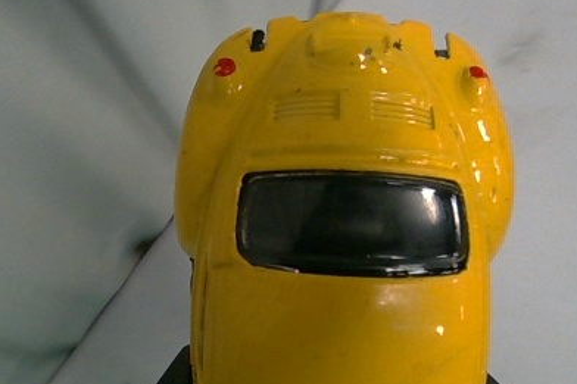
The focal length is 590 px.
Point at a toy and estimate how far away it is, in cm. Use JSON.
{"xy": [343, 177], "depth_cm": 6.9}
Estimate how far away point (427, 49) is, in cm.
8.0
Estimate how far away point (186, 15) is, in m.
0.257
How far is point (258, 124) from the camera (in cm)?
7.3
